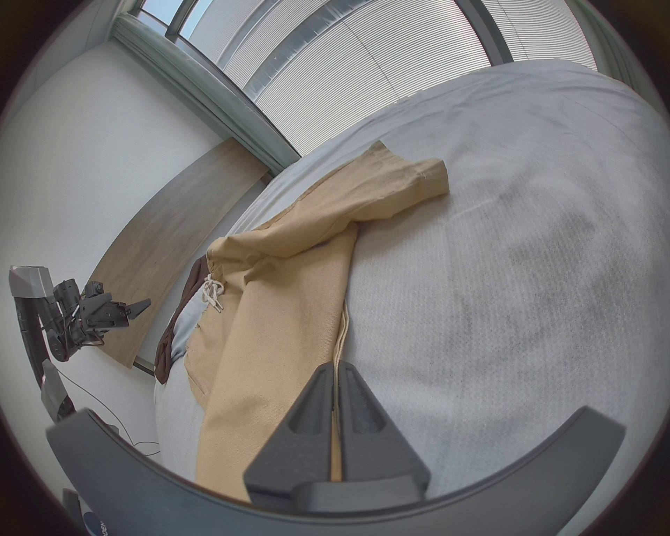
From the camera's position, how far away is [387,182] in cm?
12.9

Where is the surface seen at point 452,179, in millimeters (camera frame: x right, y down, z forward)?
(96, -73, 123)

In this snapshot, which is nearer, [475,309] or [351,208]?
[475,309]

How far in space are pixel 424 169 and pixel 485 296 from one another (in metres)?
0.099

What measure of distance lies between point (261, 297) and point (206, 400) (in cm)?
16.2

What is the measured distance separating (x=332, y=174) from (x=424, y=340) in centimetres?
32.7

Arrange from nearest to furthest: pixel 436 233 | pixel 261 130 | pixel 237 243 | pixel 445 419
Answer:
pixel 445 419
pixel 436 233
pixel 237 243
pixel 261 130

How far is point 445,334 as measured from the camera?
0.240 feet

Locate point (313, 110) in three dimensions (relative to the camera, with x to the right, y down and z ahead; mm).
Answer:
(-130, -977, 896)

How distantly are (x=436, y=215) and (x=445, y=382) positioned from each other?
10.4 cm

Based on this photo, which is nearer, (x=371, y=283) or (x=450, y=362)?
(x=450, y=362)

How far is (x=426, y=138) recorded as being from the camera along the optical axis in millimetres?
199

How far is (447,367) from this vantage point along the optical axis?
0.065 metres

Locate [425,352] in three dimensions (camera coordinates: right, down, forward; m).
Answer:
(0.042, 0.039, 0.075)

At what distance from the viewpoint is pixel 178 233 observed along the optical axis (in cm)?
76.3

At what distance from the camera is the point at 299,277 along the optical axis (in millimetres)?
157

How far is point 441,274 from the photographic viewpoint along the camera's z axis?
0.091 m

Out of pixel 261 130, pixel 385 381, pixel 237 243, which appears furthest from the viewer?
pixel 261 130

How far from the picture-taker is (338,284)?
129mm

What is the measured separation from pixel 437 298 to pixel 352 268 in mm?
70

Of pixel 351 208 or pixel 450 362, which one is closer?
pixel 450 362

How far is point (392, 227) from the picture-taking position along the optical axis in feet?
0.451

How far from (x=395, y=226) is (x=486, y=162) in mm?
100
